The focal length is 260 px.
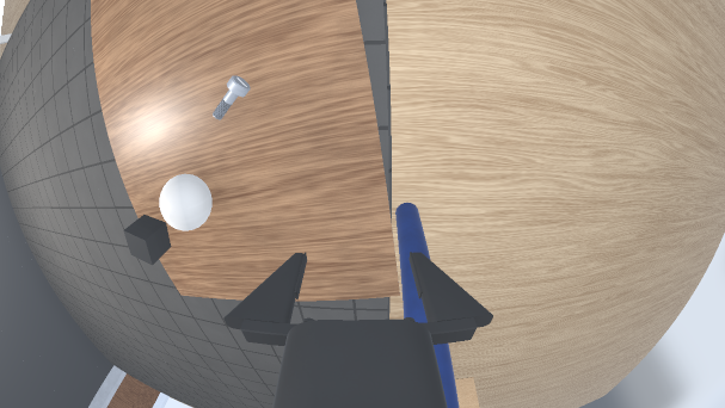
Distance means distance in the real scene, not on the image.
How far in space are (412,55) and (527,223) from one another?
838 millimetres

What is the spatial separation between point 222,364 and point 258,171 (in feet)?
1.172

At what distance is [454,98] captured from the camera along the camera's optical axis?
31.92 inches

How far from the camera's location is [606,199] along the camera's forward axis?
2.996 feet

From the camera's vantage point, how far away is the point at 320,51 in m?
0.139

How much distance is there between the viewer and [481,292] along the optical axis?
1188 millimetres

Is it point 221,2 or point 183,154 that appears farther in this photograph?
point 183,154

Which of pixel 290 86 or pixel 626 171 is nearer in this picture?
pixel 290 86

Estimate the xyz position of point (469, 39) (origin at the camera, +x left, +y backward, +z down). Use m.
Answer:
(-0.361, -0.714, -0.550)

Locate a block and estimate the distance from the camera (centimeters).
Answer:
(147,239), 17.9 centimeters

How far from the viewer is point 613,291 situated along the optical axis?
1189 millimetres

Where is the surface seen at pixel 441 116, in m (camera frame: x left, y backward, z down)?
(-0.271, -0.843, -0.301)

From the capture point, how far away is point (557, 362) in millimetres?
1572

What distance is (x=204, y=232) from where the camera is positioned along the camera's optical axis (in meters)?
0.205

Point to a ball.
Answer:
(185, 202)

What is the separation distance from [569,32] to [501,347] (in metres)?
1.809

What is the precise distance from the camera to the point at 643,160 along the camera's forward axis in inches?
31.26

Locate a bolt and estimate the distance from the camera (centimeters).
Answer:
(235,90), 13.7 centimeters

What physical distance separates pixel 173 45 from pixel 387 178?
0.190m

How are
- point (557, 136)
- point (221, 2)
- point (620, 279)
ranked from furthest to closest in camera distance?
1. point (620, 279)
2. point (557, 136)
3. point (221, 2)
